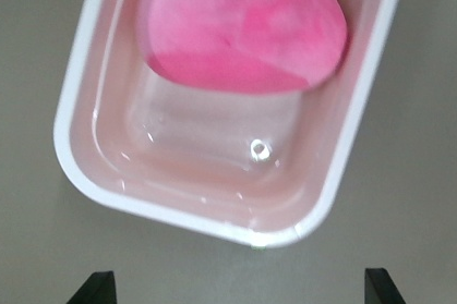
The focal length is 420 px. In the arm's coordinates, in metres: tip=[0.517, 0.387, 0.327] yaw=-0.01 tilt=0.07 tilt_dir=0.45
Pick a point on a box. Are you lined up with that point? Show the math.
Box: at (238, 168)
Where the gripper would land: (238, 154)
Gap right in the picture ≈ -0.001 m
Gap up in the picture ≈ -0.015 m
Picture right, in the arm's axes = (cos(yaw), sin(yaw)) = (cos(-0.01), sin(-0.01)) = (1.000, -0.010)
Picture up, in the arm's axes = (-sin(yaw), cos(yaw)) = (0.010, 1.000)
Move = gap right * picture right + gap up * picture up = -0.001 * (1.000, -0.010) + (-0.015) * (0.010, 1.000) = (-0.001, -0.015) m
New position = tip + move = (0.517, 0.387) + (-0.001, -0.015) = (0.516, 0.372) m
Length of the move = sqrt((-0.001)^2 + (-0.015)^2) = 0.015 m
Lined up (within 0.02 m)? 0.015 < 0.02, so yes
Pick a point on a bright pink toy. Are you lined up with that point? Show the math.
Bright pink toy: at (240, 15)
Where the gripper would land: (238, 154)
Gap right in the picture ≈ 0.005 m
Gap up in the picture ≈ 0.131 m
Picture right, in the arm's axes = (cos(yaw), sin(yaw)) = (cos(-0.01), sin(-0.01)) = (1.000, -0.010)
Picture up, in the arm's axes = (-sin(yaw), cos(yaw)) = (0.010, 1.000)
Move = gap right * picture right + gap up * picture up = 0.005 * (1.000, -0.010) + 0.131 * (0.010, 1.000) = (0.006, 0.131) m
New position = tip + move = (0.517, 0.387) + (0.006, 0.131) = (0.523, 0.518) m
Length of the move = sqrt(0.006^2 + 0.131^2) = 0.131 m
Lined up (within 0.02 m)? 0.131 >= 0.02, so no
